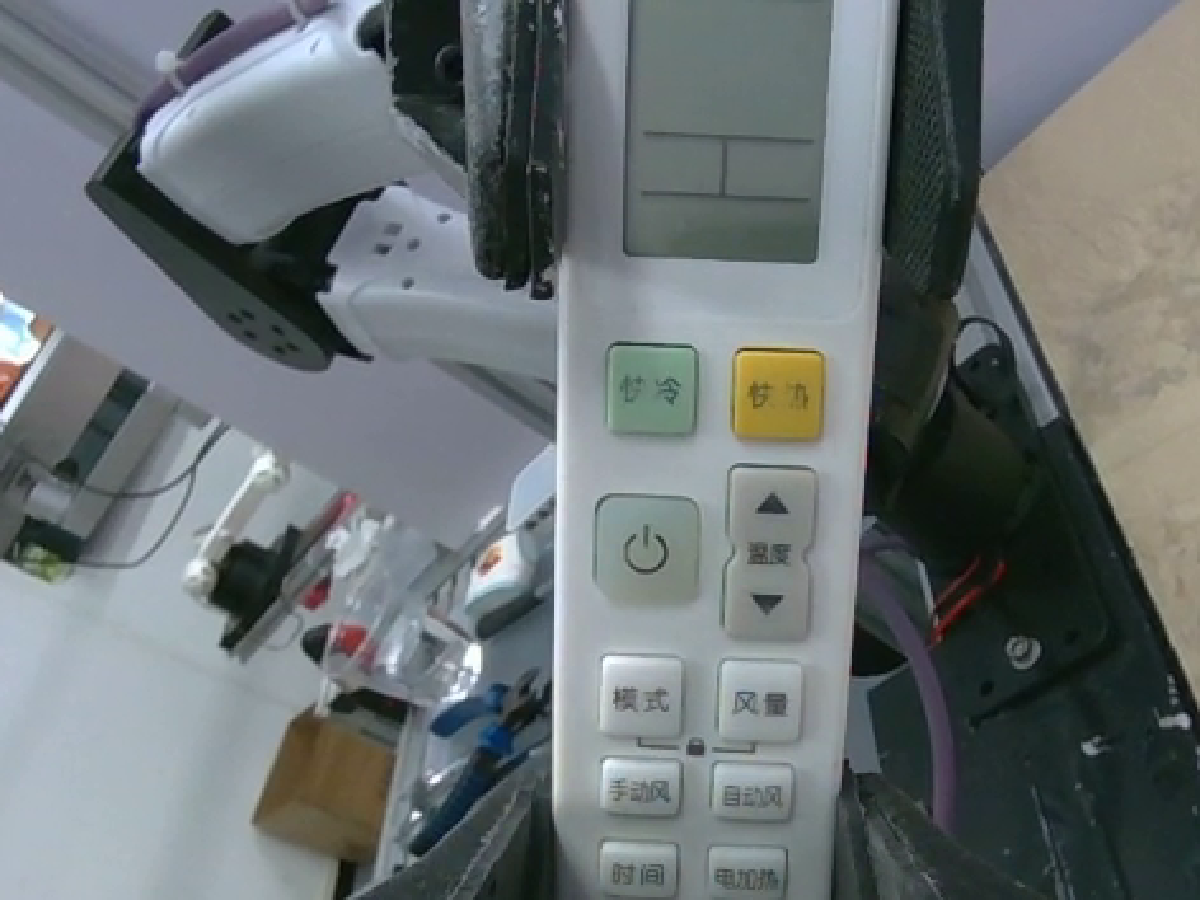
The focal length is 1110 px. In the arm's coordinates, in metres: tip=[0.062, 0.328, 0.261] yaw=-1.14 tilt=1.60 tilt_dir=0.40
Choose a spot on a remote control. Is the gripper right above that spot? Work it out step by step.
Remote control: pixel (733, 24)
Going straight down, the gripper lands: below the picture
Offset right in the picture ≈ 0.063 m
Offset up in the picture ≈ 0.030 m
Picture right, in the arm's axes = (cos(yaw), sin(yaw)) = (cos(-1.14), sin(-1.14)) = (0.418, -0.909)
Picture up, in the arm's axes = (-sin(yaw), cos(yaw)) = (0.909, 0.418)
Move = offset right * picture right + offset up * picture up = 0.063 * (0.418, -0.909) + 0.030 * (0.909, 0.418) = (0.054, -0.045) m
Target = tip + move = (0.062, 0.328) + (0.054, -0.045) = (0.116, 0.283) m
Distance to move = sqrt(0.054^2 + (-0.045)^2) = 0.070 m
Lined up (within 0.02 m)? 0.070 >= 0.02, so no
